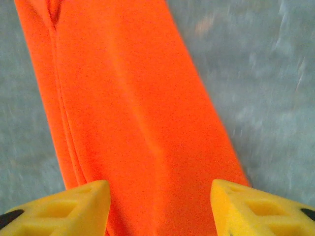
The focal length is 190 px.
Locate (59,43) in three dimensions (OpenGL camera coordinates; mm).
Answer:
(-118, 86, -225)

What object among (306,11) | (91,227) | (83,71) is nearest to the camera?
(91,227)

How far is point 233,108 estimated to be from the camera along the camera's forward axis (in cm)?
15.5

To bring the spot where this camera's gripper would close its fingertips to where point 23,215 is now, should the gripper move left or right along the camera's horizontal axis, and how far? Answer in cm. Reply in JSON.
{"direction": "left", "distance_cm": 4.4}

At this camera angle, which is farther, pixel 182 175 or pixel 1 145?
pixel 1 145

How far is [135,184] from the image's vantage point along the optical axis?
17.4 cm

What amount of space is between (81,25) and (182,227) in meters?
0.228

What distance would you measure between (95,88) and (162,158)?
0.104 meters

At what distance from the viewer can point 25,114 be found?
238 mm

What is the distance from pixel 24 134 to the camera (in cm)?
23.6

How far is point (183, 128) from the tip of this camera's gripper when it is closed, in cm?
7.4

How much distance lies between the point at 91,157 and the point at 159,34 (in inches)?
5.42

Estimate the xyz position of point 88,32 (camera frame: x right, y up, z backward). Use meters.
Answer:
(-0.080, 0.093, -0.212)

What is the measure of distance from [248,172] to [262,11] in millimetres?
130

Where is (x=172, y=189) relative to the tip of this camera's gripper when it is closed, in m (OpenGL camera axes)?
(0.010, -0.025, -0.065)

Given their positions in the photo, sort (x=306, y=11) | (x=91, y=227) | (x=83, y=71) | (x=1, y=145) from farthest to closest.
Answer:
(x=1, y=145), (x=83, y=71), (x=306, y=11), (x=91, y=227)

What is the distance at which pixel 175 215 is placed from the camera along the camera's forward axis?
6.11 inches

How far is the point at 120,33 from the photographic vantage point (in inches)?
7.56

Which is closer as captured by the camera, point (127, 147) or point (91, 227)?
point (91, 227)

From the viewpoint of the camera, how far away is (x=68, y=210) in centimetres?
7.2

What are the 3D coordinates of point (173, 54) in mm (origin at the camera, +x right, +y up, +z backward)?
(13, 56, -173)

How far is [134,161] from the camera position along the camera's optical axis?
17.8cm

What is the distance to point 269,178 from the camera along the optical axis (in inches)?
5.59

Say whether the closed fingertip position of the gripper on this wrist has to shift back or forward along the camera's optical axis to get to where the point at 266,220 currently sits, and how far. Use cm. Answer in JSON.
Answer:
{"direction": "back", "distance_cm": 3.6}

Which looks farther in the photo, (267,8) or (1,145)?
(1,145)

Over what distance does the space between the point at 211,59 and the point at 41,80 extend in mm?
199

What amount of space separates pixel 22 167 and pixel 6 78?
121 mm
